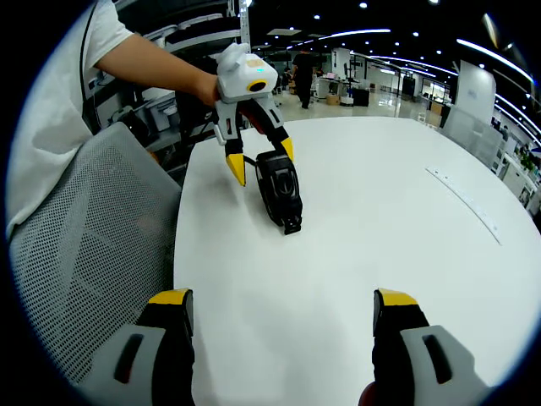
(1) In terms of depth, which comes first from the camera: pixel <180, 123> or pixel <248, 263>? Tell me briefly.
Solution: Pixel <248, 263> is in front.
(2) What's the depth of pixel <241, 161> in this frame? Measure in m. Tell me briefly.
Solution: The camera is 0.241 m from pixel <241, 161>.
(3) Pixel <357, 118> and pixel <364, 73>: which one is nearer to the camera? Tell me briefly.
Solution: Pixel <357, 118> is the nearer one.
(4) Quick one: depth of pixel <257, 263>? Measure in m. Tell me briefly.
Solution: 0.209 m from the camera.
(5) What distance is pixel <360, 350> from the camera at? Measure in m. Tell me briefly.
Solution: I'd say 0.121 m.
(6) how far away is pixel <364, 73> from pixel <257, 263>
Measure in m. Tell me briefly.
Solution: That's roughly 6.225 m.
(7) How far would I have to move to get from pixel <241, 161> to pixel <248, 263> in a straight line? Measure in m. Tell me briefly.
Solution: Approximately 0.137 m.
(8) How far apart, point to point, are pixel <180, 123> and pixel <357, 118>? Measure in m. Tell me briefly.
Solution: It's about 0.957 m.
